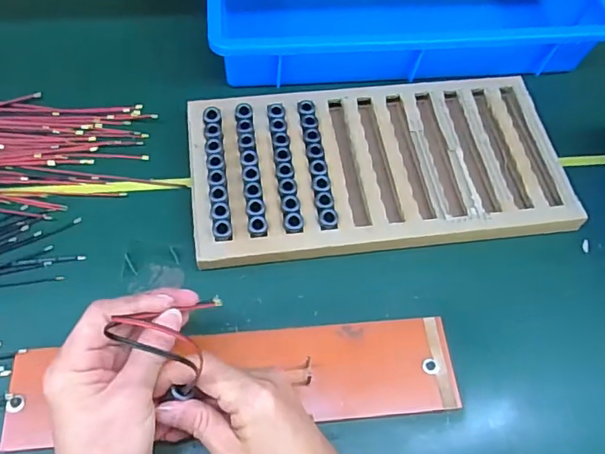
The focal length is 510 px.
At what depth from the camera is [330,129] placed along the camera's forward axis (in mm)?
503

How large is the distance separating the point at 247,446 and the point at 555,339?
0.934 feet

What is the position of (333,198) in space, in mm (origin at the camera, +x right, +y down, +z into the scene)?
(28, -27, 469)

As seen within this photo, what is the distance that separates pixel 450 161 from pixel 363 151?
88 mm

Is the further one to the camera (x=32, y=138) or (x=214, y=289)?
(x=32, y=138)

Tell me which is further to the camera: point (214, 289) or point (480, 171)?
point (480, 171)

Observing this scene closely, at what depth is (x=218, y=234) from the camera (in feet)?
1.455

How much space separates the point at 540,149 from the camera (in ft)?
1.684

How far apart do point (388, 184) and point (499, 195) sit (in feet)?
0.337

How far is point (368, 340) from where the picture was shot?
1.424 feet

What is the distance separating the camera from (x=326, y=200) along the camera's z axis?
461 mm

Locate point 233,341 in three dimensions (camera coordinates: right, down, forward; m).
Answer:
(-0.056, 0.091, 0.425)

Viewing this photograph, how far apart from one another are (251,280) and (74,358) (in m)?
0.162

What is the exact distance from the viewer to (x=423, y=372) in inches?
16.79

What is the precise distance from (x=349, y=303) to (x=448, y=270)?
0.308 feet

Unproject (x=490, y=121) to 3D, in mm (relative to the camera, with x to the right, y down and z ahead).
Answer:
(194, -109, 525)

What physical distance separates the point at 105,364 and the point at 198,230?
143 mm

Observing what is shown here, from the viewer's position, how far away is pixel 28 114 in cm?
50.5

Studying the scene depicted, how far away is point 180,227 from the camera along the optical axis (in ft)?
1.557

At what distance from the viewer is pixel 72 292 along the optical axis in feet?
1.455

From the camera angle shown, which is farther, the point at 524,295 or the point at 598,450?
the point at 524,295
